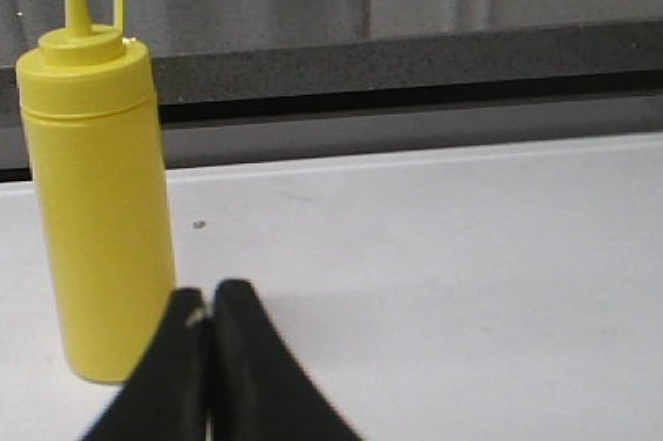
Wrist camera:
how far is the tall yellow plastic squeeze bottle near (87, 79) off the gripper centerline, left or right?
left 0.053 meters
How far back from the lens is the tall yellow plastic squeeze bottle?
approximately 0.332 meters
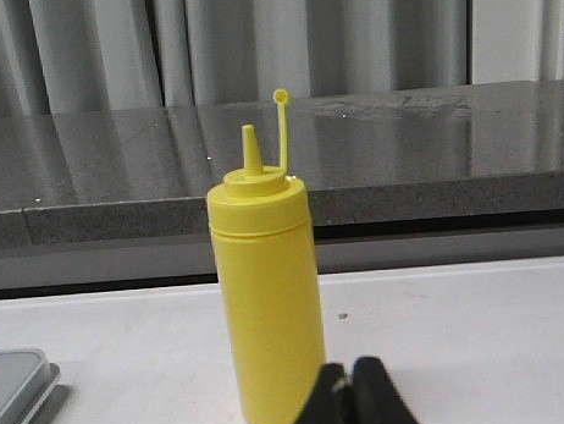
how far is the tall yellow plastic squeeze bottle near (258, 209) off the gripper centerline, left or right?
left 0.053 meters
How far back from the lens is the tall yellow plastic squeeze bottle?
approximately 0.332 meters
